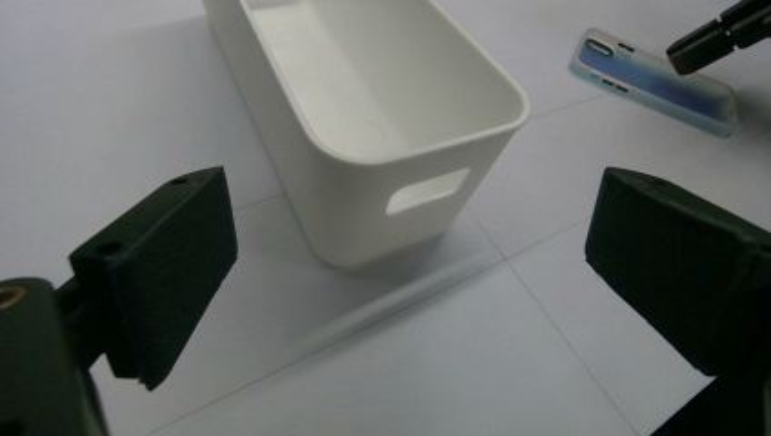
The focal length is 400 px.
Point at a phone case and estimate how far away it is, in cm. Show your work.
Pixel: (633, 73)
Edge pixels: (576, 48), (735, 117)
Size in pixels = √((735 − 576)² + (117 − 48)²) = 173 px
Real size ≈ 15.6 cm
Depth = focal length × real size ÷ size in pixels = 400 × 15.6 ÷ 173 = 36.1 cm
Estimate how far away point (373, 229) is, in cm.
17.9
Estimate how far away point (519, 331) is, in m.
0.209
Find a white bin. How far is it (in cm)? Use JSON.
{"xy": [390, 109], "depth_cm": 27.3}
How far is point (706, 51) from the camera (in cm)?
33.9
